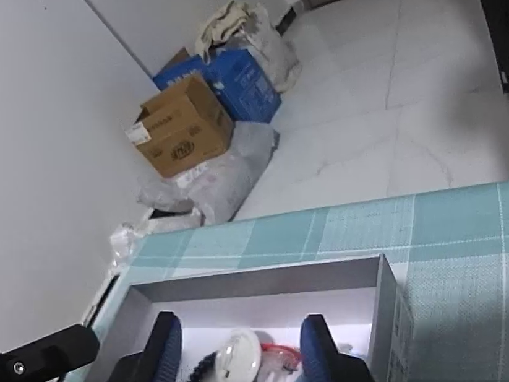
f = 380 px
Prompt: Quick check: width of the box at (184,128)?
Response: 289 millimeters

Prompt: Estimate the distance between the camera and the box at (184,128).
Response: 1104 millimeters

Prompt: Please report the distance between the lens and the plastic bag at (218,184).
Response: 1087 millimeters

